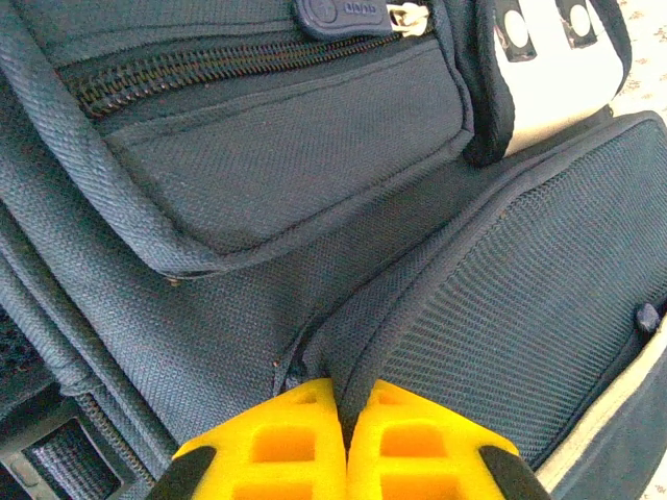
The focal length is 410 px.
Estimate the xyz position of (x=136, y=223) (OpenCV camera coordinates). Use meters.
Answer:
(-0.040, -0.005, 0.083)

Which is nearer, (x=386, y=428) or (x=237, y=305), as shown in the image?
(x=386, y=428)

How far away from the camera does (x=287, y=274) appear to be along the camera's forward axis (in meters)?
0.111

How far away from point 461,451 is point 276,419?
0.031m

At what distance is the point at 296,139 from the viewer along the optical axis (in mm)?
108

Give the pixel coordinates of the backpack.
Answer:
[261,156]

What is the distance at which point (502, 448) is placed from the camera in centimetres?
6.2

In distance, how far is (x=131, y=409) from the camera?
10.0 centimetres

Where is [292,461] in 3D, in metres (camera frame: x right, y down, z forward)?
(-0.006, 0.035, 0.066)

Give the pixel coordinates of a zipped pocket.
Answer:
(208, 73)

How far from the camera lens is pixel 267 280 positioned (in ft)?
0.352

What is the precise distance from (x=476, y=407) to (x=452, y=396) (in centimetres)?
1.2

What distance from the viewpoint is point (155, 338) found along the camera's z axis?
3.71 inches

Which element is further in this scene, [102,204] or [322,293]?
[322,293]

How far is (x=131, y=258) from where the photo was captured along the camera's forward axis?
91 millimetres

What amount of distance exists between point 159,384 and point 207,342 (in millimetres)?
15

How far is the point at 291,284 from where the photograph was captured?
0.365 feet

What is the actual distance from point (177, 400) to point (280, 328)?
0.030 metres
